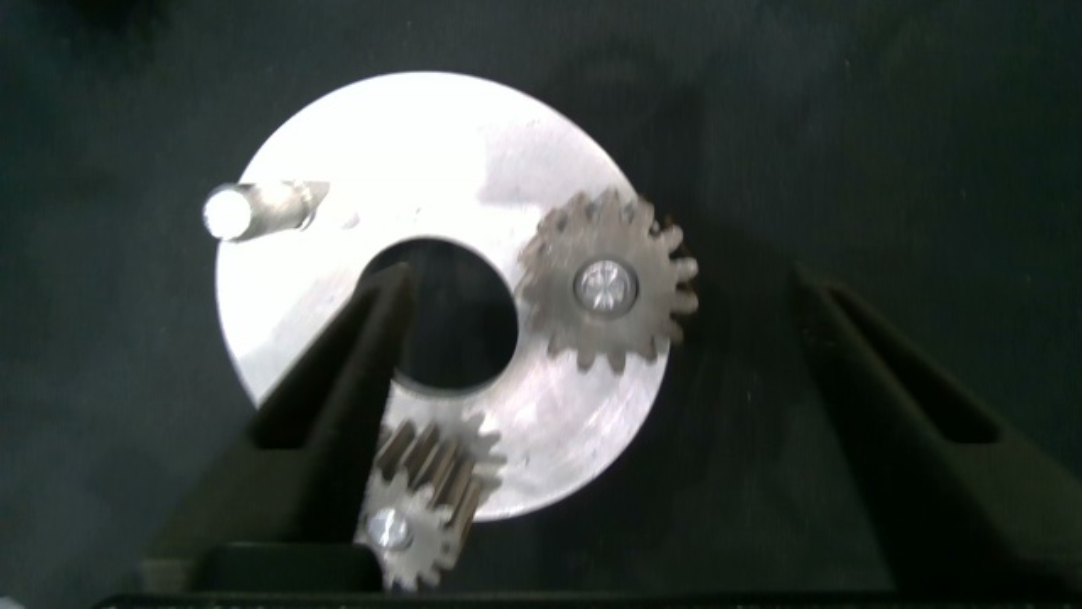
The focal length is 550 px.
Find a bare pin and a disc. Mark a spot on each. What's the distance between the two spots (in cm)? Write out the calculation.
Bare pin: at (254, 207), depth ≈ 13.3 cm
Disc: at (305, 313), depth ≈ 16.7 cm
Difference across the image ≈ 2.7 cm
Depth difference = 16.7 - 13.3 = 3.4 cm
Distance = √(difference across the image² + depth difference²) = √(2.7² + 3.4²) = 4.3 cm
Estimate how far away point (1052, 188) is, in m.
0.14
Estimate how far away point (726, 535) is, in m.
0.18
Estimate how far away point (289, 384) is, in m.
0.09
